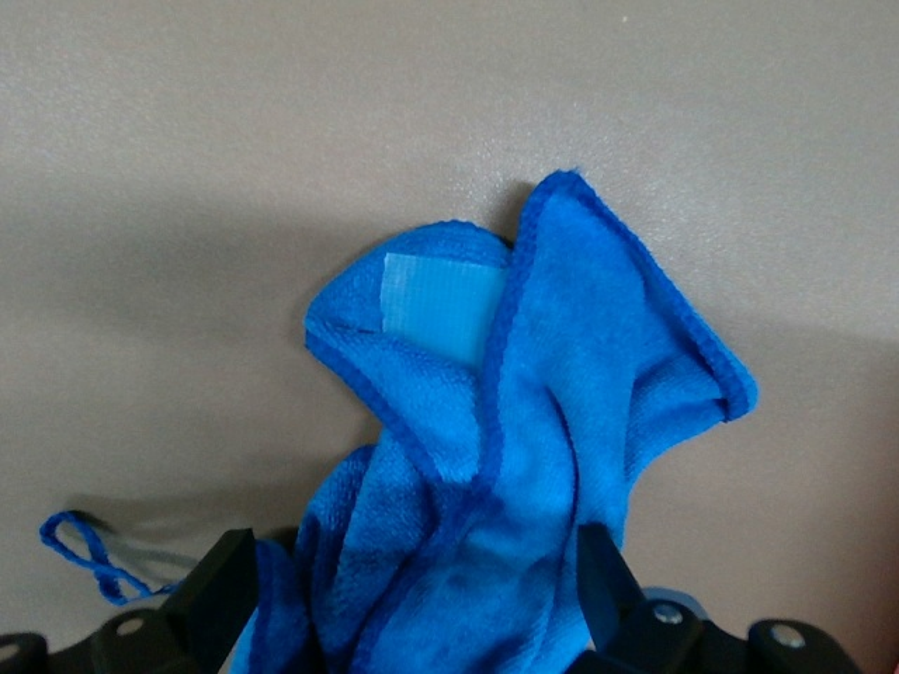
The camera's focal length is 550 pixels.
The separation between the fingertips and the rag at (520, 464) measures 45 millimetres.
